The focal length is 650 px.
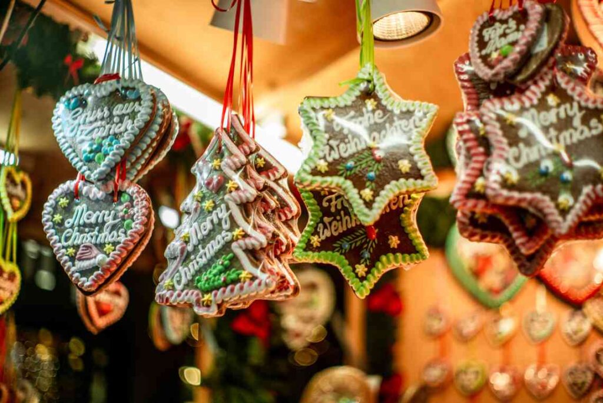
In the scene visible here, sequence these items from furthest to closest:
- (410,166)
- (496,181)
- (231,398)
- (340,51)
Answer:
(231,398), (340,51), (410,166), (496,181)

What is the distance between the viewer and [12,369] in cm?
225

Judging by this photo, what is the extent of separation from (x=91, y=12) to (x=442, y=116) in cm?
191

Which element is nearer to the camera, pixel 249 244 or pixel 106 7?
pixel 249 244

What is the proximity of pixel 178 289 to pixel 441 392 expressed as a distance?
2529 mm

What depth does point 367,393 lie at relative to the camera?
10.1 feet

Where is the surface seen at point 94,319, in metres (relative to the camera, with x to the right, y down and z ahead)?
(-0.80, 0.45, 2.53)

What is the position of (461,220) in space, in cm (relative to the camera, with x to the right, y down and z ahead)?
(27, 3, 109)

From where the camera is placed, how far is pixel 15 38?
1994 millimetres

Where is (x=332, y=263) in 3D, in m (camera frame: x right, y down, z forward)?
(0.06, 0.12, 1.31)

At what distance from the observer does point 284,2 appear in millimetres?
1732

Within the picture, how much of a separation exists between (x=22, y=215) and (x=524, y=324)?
2379 millimetres

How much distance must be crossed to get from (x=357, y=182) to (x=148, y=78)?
1388mm

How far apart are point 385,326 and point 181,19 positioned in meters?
2.17

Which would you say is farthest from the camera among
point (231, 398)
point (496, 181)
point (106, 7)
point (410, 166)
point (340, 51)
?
point (231, 398)

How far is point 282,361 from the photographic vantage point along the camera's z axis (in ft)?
11.4

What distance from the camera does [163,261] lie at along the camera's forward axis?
304 centimetres

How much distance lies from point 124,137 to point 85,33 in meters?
0.96

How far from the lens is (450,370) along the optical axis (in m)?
3.46

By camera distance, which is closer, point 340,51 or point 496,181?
point 496,181

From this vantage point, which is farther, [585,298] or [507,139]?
[585,298]

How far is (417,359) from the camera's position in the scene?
3.59 meters

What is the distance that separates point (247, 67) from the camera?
156 centimetres
